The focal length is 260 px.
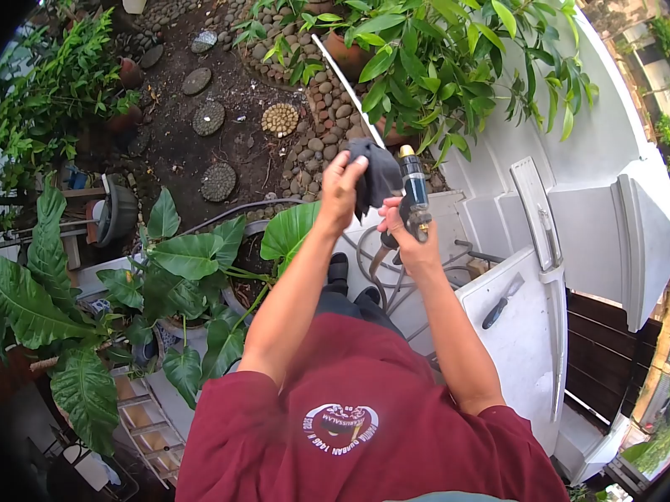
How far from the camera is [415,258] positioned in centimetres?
33.4

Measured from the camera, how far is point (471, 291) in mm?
615

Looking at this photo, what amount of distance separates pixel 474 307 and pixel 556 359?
1.694 feet

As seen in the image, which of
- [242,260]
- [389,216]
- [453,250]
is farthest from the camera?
[453,250]

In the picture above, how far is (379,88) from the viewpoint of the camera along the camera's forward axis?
20.87 inches

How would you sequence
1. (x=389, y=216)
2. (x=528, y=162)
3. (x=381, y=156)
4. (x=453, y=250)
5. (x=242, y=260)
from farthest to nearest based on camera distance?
1. (x=453, y=250)
2. (x=242, y=260)
3. (x=528, y=162)
4. (x=381, y=156)
5. (x=389, y=216)

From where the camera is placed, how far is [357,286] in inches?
51.22

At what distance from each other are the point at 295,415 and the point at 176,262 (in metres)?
0.642

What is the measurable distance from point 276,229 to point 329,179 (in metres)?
0.303

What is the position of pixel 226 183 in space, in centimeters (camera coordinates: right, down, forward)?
(-69.4, -41.8, 149.2)

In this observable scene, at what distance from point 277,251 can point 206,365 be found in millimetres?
470

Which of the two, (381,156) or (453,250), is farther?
(453,250)

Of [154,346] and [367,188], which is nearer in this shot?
[367,188]

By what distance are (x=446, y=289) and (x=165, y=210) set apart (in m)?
1.081

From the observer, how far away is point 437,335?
1.144ft

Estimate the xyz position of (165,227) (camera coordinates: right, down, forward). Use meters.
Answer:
(-0.699, -0.090, 0.893)

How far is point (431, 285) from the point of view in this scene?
0.337m

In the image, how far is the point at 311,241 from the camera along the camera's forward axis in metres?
0.375

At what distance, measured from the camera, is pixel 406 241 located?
33.0 centimetres

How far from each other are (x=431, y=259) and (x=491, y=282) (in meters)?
0.414

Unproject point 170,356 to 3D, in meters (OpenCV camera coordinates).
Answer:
(-0.654, 0.418, 0.803)

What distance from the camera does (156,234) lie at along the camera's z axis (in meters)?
0.856
